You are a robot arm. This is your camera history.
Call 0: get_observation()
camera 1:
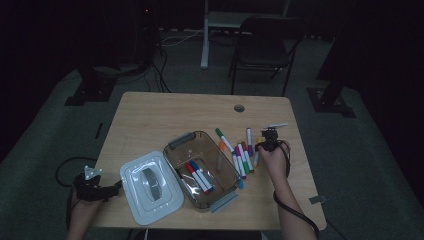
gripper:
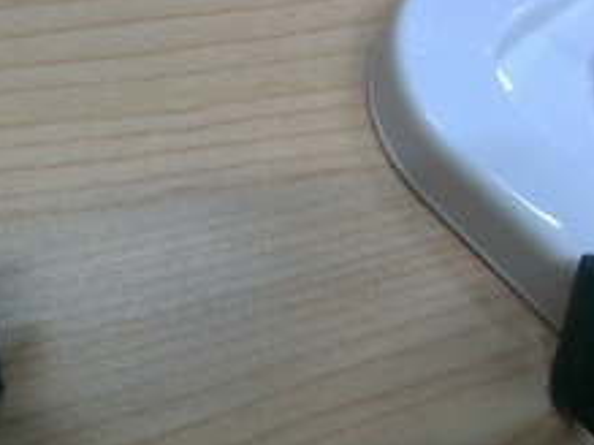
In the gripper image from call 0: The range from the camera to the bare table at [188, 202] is 11.2 cm.
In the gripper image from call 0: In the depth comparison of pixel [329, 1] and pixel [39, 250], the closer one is pixel [39, 250].
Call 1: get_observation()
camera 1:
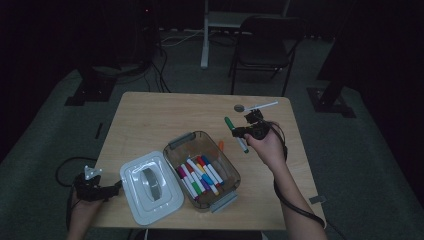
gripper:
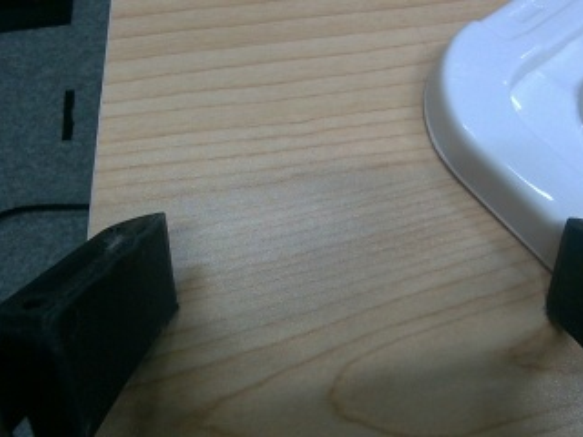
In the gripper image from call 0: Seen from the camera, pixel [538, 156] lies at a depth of 11.0 cm.
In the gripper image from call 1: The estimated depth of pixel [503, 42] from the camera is 11.4 cm.
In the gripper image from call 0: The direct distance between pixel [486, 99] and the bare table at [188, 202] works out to 5.8 cm.
